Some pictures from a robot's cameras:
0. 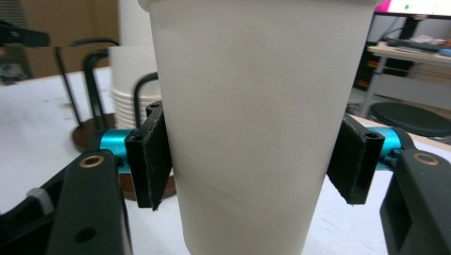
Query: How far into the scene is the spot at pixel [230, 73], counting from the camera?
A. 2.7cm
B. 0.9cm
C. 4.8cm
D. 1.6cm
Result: C
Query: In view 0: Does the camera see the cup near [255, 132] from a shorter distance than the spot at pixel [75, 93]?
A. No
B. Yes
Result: B
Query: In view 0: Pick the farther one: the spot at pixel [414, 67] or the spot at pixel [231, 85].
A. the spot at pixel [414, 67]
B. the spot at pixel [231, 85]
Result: A
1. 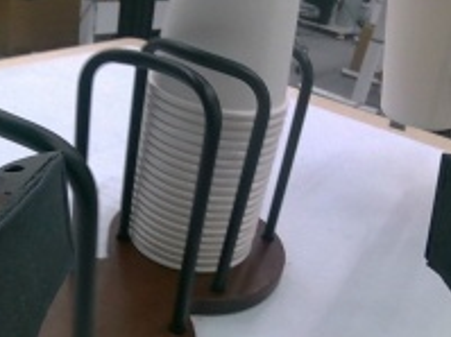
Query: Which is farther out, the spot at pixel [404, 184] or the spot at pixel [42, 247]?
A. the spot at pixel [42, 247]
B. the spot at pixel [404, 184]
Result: B
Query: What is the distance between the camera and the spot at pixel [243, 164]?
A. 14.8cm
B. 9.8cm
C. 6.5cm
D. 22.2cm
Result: D
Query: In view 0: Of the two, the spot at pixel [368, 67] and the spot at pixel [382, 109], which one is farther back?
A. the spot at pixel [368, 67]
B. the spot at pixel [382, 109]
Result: A
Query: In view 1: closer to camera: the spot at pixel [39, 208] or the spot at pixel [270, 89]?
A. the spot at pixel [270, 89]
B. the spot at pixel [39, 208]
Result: B
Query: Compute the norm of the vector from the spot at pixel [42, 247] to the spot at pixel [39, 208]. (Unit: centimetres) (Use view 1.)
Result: 0.7cm
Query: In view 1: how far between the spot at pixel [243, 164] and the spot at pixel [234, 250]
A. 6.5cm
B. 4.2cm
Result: A
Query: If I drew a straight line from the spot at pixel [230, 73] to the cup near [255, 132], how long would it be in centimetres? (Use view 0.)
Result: 1.5cm
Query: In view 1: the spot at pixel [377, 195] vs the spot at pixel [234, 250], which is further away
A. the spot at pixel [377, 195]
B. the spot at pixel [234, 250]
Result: A
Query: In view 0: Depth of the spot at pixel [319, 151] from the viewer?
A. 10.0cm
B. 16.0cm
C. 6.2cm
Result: C
